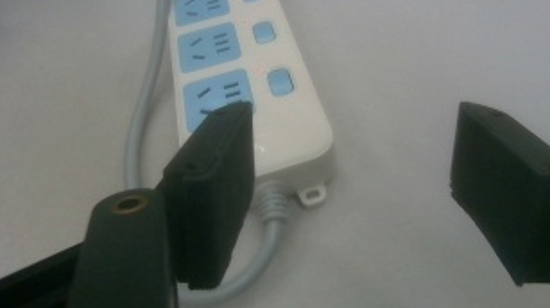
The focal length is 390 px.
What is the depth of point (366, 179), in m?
0.19
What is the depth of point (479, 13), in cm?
26.2
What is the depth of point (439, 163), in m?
0.20
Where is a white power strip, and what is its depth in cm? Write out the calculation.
Pixel: (235, 52)
Edges: (178, 112), (310, 79)
Apparent size = sqrt((310 - 178)**2 + (112 - 79)**2) = 136 px
Actual size ~ 6.8 cm
Distance from the camera = focal length * actual size / apparent size = 390 * 6.8 / 136 = 19.5 cm
